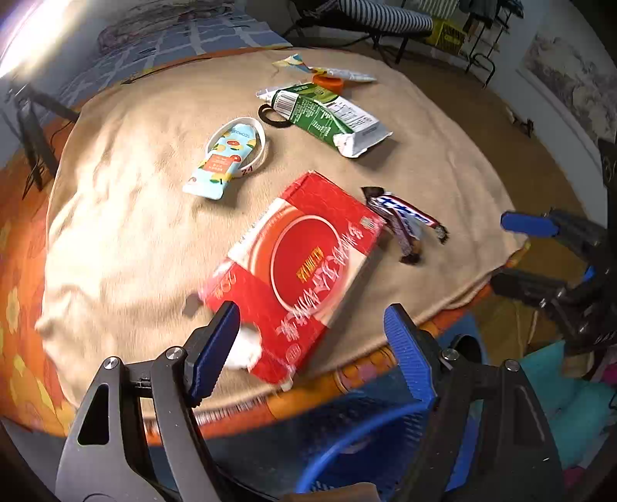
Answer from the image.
Question: Distance of pixel (406, 360) from the lens? I need it in inches. Digits only.
Answer: 3.4

Question: Distance of pixel (182, 273) from the lens? I need it in inches. Digits only.
Answer: 6.5

Question: Distance of pixel (232, 382) from the lens? I need it in inches. Digits only.
Answer: 5.7

Question: Distance of pixel (504, 222) from the lens? I need it in inches. Digits only.
Answer: 6.3

